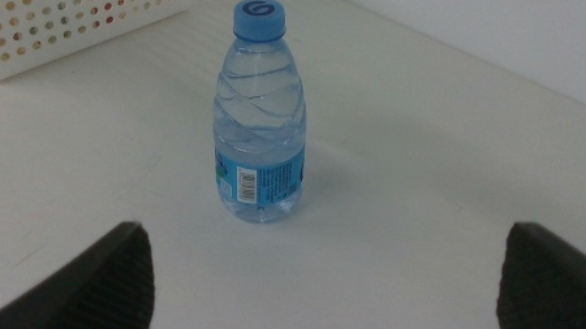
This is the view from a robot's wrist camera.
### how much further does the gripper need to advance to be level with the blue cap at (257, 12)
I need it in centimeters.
24.7

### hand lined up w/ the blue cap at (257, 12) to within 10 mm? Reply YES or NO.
NO

